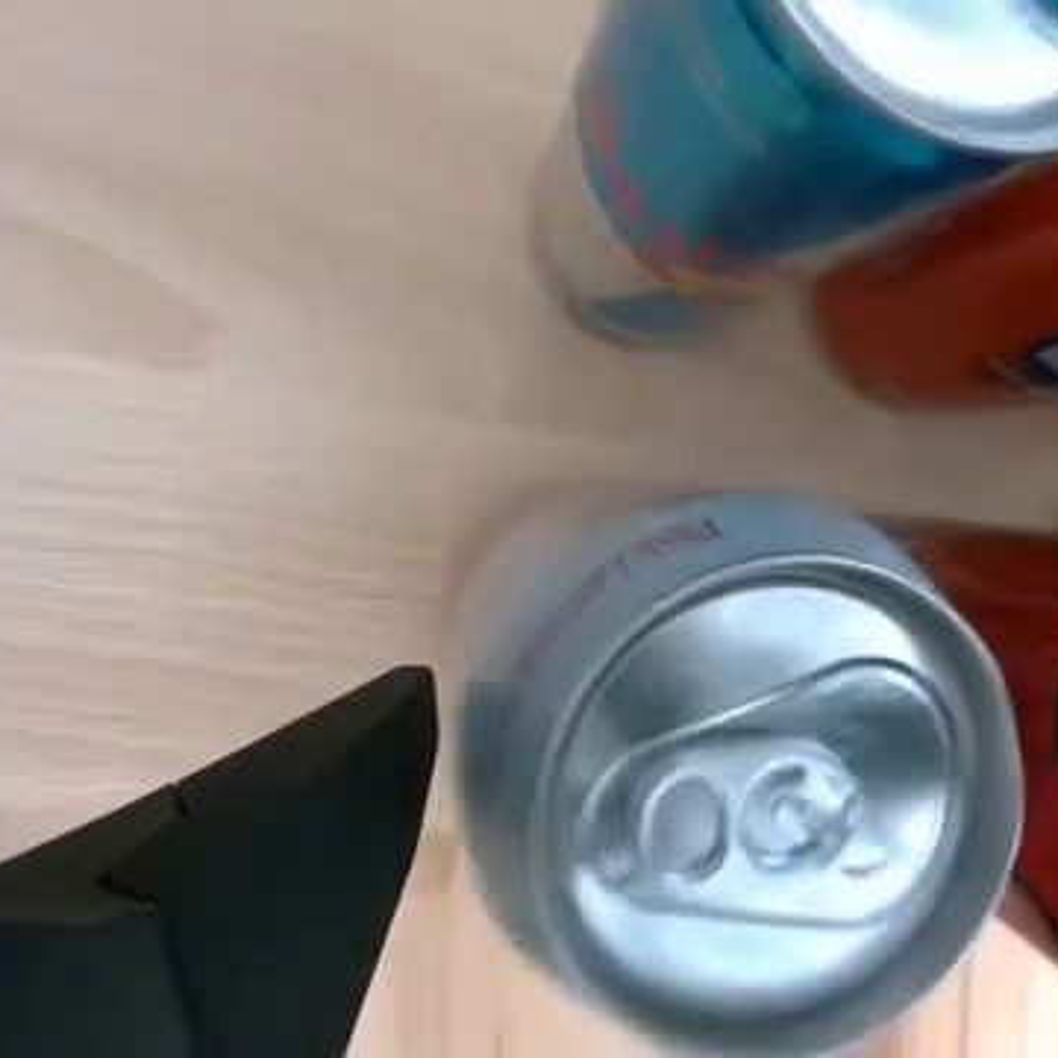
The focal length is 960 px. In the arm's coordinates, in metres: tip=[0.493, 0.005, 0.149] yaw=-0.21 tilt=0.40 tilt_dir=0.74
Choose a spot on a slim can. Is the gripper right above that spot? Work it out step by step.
Slim can: at (745, 762)
Where the gripper would land: (762, 696)
Error right in the picture: about -0.004 m
Error up in the picture: about -0.005 m
Picture right, in the arm's axes = (cos(yaw), sin(yaw)) = (cos(-0.21), sin(-0.21)) = (0.978, -0.208)
Picture up, in the arm's axes = (-sin(yaw), cos(yaw)) = (0.208, 0.978)
Move = error right * picture right + error up * picture up = -0.004 * (0.978, -0.208) + (-0.005) * (0.208, 0.978) = (-0.005, -0.004) m
Target = tip + move = (0.493, 0.005) + (-0.005, -0.004) = (0.488, 0.001) m
Length of the move = sqrt((-0.005)^2 + (-0.004)^2) = 0.006 m
Lined up (within 0.02 m)? 0.006 < 0.02, so yes
